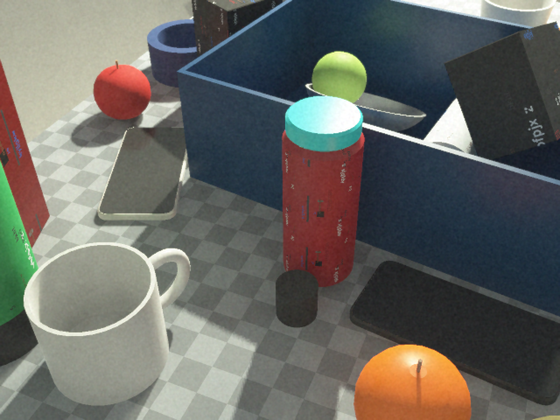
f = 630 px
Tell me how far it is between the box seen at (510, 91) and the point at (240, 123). Roughly 23.2 cm
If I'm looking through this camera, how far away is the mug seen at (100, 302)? Roughly 49.9 cm
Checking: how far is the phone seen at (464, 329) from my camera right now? Roughly 48.5 cm
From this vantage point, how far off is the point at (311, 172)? Roughly 45.1 cm
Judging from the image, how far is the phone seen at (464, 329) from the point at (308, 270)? Roughly 12.9 cm
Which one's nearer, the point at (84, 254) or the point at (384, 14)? The point at (84, 254)
